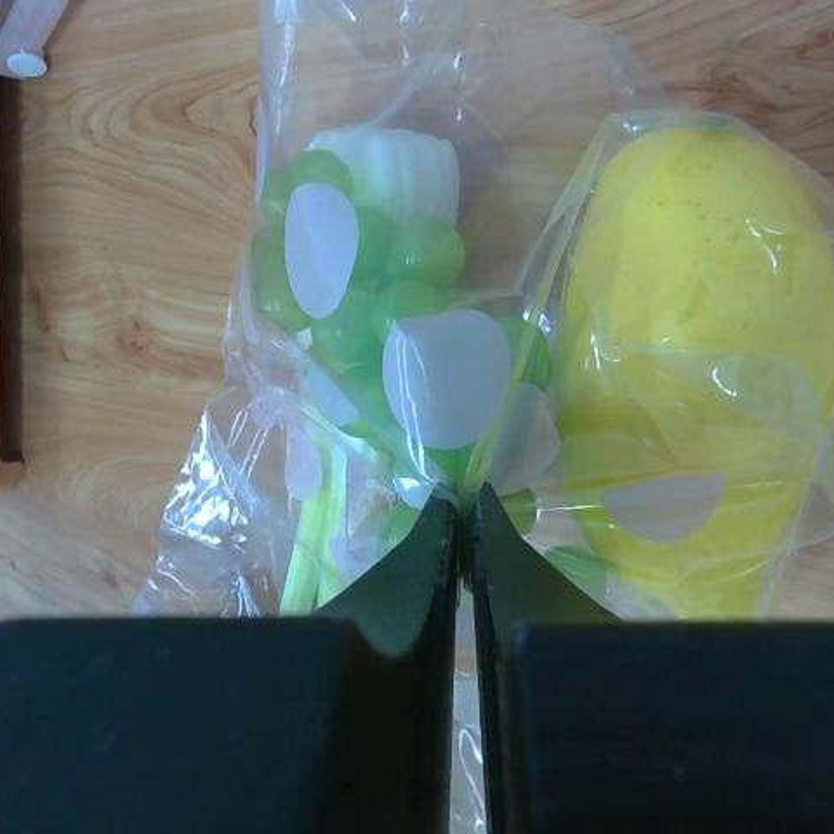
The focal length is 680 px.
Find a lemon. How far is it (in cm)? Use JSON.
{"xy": [706, 334], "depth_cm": 15.0}
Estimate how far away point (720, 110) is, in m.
0.174
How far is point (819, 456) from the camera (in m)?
0.163
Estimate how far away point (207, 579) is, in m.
0.352
